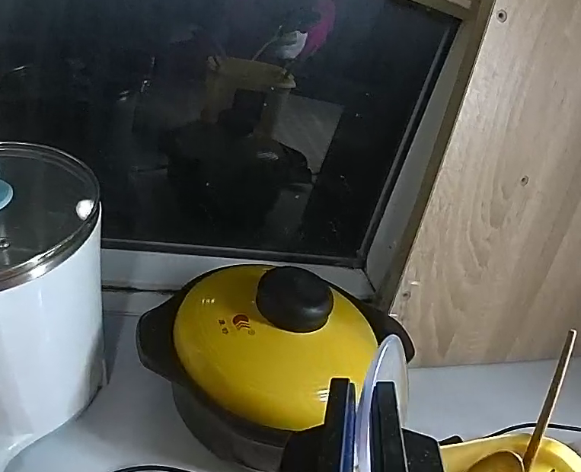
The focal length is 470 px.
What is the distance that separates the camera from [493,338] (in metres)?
0.455

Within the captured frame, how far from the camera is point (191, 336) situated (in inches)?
11.37

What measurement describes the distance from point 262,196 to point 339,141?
0.093 meters

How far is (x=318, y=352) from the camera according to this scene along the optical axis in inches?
11.27

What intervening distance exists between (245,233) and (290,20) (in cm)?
21.6

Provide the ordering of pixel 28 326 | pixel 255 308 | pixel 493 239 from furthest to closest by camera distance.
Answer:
pixel 493 239 > pixel 255 308 > pixel 28 326

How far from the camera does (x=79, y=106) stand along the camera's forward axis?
372 millimetres

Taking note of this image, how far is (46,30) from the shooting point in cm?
32.7

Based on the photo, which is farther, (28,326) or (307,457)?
(28,326)

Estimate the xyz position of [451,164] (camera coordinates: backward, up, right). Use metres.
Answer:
(-0.350, 0.058, 0.124)

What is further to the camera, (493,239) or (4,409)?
(493,239)

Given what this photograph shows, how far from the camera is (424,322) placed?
16.46 inches

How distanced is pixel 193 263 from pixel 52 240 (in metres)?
0.239

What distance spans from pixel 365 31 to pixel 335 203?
179 millimetres

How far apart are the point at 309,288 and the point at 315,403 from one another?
74 millimetres

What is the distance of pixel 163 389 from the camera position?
1.144 ft

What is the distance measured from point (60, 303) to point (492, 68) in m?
0.336

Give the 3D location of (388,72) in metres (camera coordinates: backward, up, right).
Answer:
(-0.412, 0.153, 0.087)

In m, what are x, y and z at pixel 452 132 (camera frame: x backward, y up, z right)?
(-0.338, 0.081, 0.121)

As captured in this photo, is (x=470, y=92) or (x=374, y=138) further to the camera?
(x=374, y=138)

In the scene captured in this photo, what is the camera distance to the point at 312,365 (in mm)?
279

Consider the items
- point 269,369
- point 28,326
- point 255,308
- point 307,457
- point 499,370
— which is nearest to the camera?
point 307,457

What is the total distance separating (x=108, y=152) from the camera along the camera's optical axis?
0.403m
